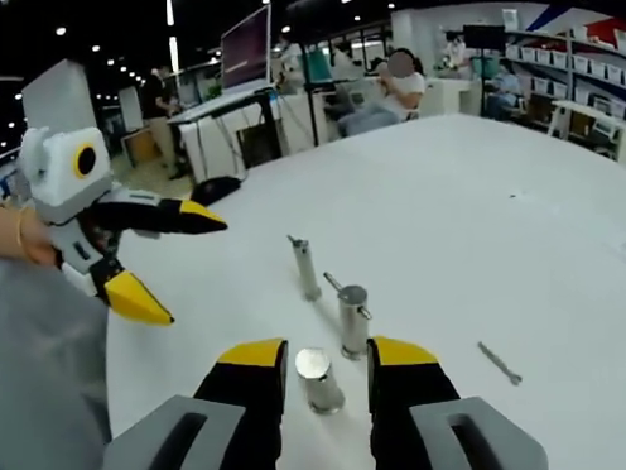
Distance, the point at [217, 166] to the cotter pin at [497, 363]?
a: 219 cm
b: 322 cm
a
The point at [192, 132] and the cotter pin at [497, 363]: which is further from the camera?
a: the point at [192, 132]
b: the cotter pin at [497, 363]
a
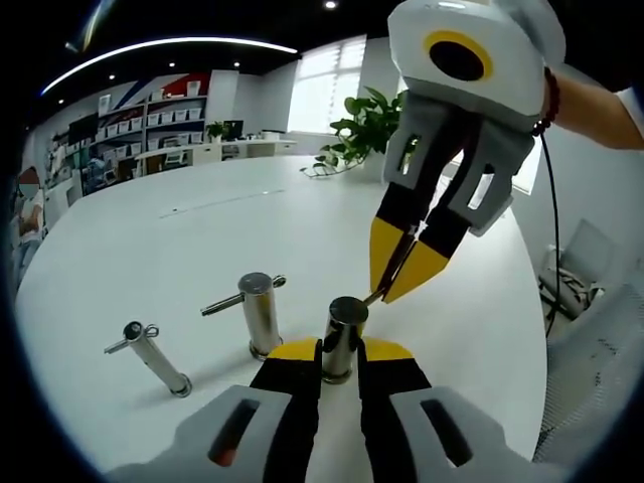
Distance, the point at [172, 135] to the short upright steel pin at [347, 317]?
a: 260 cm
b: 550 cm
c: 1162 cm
b
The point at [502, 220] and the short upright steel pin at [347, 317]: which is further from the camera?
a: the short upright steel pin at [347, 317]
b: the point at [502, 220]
b
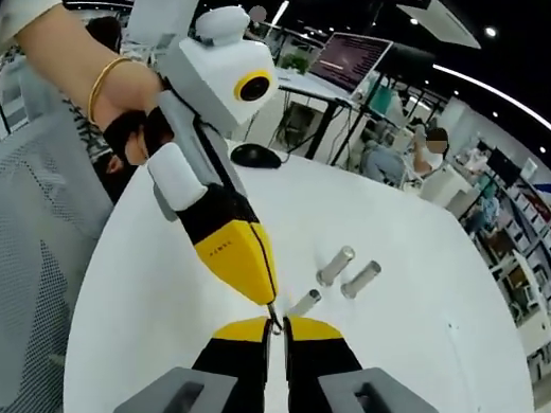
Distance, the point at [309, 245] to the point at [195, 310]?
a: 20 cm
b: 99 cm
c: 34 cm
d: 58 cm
a
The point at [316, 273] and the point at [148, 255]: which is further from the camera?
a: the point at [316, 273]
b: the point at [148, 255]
a
